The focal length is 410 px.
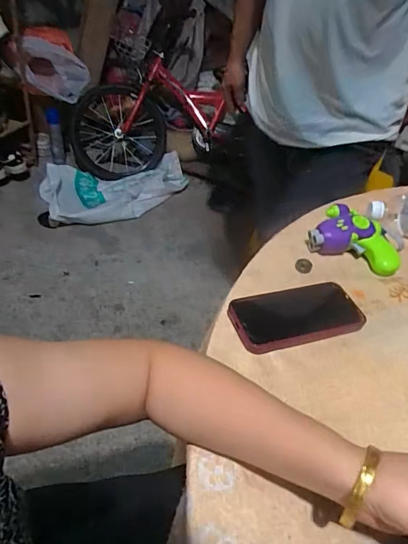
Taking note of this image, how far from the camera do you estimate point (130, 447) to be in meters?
1.107

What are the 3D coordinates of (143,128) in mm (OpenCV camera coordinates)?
(-286, -684, 1937)

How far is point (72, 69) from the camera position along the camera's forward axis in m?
1.607

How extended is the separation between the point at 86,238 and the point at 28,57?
713 mm

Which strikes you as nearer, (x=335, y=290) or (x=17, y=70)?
(x=335, y=290)

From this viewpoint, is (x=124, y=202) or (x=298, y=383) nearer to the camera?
(x=298, y=383)

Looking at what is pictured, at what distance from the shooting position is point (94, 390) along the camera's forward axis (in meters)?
0.320

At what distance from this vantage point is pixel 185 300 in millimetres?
1510

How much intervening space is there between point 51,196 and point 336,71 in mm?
1182

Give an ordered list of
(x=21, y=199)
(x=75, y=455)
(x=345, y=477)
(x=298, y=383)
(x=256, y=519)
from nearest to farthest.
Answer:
(x=345, y=477) → (x=256, y=519) → (x=298, y=383) → (x=75, y=455) → (x=21, y=199)

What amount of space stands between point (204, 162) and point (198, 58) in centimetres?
47.1

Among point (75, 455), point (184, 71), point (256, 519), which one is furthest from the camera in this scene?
point (184, 71)

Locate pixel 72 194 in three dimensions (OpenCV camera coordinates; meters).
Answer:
(-0.550, -0.322, 1.700)

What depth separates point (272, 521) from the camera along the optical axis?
0.339 meters

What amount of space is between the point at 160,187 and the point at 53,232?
1.718 feet

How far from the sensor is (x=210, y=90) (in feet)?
6.042

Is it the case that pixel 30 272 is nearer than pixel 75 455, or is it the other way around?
pixel 75 455

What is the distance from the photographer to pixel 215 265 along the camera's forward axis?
161.6cm

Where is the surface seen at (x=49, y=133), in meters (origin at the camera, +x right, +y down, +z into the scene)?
(-0.712, -0.636, 1.869)

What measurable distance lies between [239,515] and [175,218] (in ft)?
4.915

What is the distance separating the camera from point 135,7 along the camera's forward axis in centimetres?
172.6

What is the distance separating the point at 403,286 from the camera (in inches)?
22.14

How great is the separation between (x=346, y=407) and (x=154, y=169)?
5.254 feet
